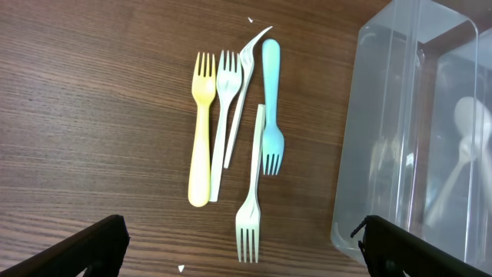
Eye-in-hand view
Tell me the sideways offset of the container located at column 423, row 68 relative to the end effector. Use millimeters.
256mm right.
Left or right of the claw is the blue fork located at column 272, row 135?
Right.
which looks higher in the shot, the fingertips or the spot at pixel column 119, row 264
The fingertips.
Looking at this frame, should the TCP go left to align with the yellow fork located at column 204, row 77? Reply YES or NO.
YES.
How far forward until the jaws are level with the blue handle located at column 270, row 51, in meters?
About 0.236m.
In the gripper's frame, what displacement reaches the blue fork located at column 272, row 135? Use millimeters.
29mm right, 45mm down, 179mm forward.
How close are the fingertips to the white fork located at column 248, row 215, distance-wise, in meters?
About 0.174m.
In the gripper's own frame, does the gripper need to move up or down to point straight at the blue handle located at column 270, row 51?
Up.
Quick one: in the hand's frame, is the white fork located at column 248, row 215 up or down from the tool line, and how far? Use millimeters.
116mm down.
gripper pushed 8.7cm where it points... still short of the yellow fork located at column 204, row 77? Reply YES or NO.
YES.
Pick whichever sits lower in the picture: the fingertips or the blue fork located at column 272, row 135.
The fingertips.
